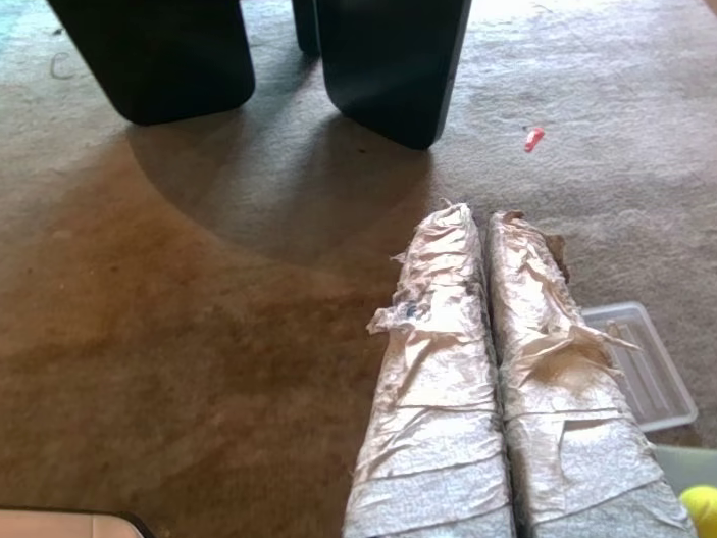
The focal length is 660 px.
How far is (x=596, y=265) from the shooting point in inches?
37.19

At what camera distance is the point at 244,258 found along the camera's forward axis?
3.273 feet

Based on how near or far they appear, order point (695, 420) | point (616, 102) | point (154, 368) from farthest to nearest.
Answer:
point (616, 102) → point (154, 368) → point (695, 420)

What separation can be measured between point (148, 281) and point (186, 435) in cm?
26.4

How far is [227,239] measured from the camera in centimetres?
102.5

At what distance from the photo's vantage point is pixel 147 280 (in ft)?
3.223

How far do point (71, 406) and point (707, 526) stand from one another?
2.470 ft

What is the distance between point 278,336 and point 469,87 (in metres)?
0.657

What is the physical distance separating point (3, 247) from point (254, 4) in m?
0.781

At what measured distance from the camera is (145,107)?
46.69 inches

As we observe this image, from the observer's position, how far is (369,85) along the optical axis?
110.5 centimetres

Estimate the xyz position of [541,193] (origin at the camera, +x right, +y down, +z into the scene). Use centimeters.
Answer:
(30.0, -12.4, 105.0)

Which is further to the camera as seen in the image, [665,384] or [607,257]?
[607,257]

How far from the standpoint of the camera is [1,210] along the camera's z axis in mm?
1095

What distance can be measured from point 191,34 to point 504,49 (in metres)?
0.632

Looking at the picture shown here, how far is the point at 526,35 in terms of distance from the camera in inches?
54.21

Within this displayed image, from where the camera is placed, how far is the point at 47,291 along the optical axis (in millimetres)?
980

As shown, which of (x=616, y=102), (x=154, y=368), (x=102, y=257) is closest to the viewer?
(x=154, y=368)

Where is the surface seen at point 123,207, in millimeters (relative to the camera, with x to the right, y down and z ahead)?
(-372, -97, 1083)

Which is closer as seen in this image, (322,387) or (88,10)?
(322,387)

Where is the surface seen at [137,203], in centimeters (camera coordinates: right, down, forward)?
(-35.4, -10.5, 108.9)

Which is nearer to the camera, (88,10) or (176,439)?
(176,439)

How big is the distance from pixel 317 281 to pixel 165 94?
1.559 feet
